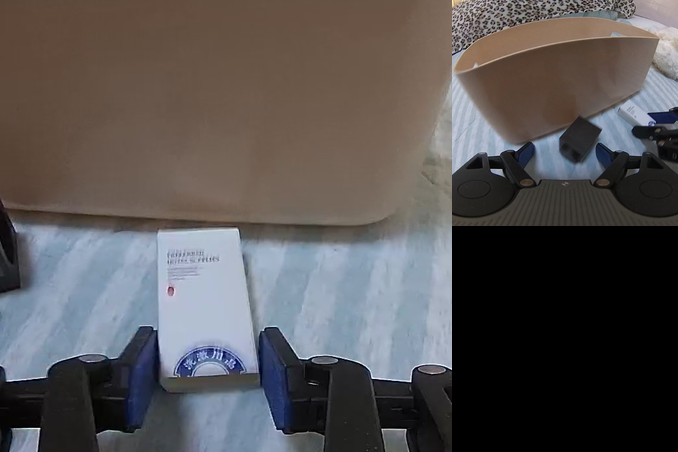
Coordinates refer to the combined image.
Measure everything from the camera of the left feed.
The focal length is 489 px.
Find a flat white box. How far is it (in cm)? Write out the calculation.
Location: (206, 308)
Edge pixels: (158, 312), (250, 308)
Apparent size = √((250 − 158)² + (312 − 308)²) = 92 px
Actual size ≈ 2.8 cm
Depth = focal length × actual size / apparent size = 489 × 2.8 / 92 = 14.9 cm
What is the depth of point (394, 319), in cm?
17.4
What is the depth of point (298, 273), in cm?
19.0
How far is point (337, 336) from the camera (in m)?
0.17
